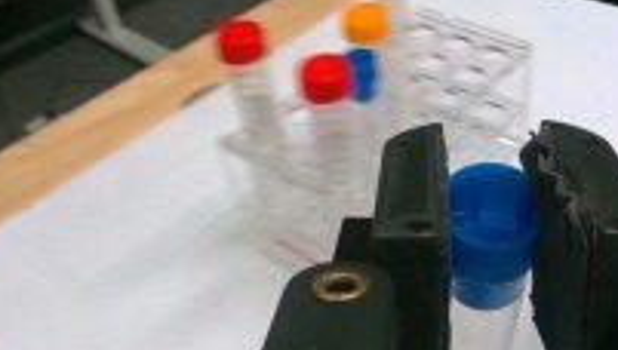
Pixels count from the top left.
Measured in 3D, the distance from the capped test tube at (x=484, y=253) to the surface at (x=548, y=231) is nine millimetres.
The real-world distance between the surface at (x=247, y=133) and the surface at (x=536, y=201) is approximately two hundred forty-one millimetres.
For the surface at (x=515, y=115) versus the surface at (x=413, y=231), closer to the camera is the surface at (x=413, y=231).
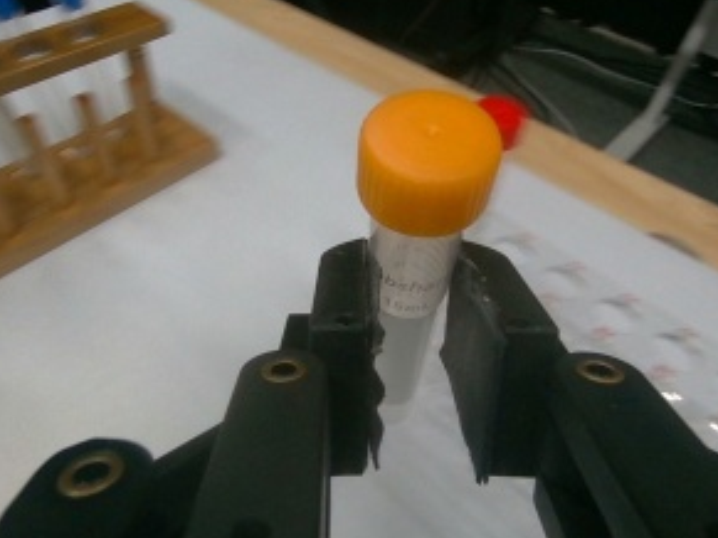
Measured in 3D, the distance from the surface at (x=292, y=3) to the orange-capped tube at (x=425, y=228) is one thousand six hundred forty-four millimetres.
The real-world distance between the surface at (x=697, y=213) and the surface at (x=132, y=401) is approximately four hundred one millimetres.
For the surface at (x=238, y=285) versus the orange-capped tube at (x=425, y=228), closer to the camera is the orange-capped tube at (x=425, y=228).
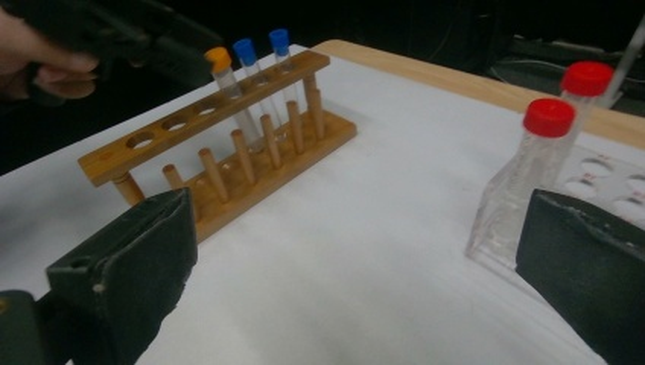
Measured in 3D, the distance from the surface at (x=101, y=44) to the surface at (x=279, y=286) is two hundred millimetres.
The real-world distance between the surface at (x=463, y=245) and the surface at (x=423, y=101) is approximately two hundred twenty-one millimetres.
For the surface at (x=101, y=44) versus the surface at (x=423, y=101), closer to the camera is the surface at (x=101, y=44).
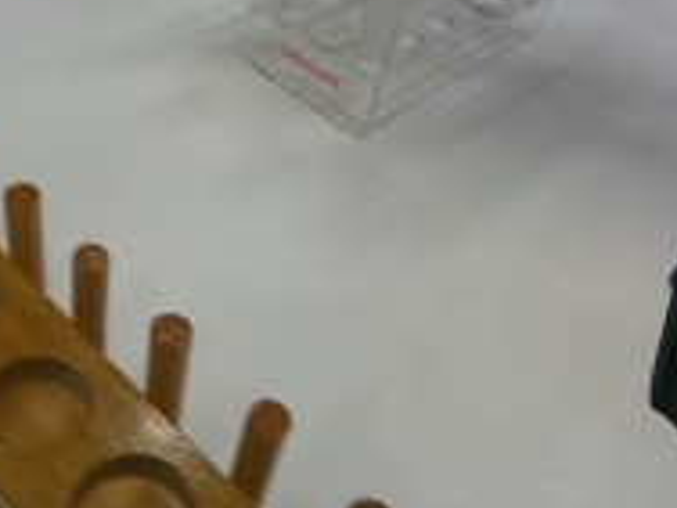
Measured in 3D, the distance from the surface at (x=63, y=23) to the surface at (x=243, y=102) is one hundred nine millimetres.
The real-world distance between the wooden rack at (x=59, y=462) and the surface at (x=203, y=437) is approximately one hundred eight millimetres.
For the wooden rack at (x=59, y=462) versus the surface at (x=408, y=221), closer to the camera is the wooden rack at (x=59, y=462).
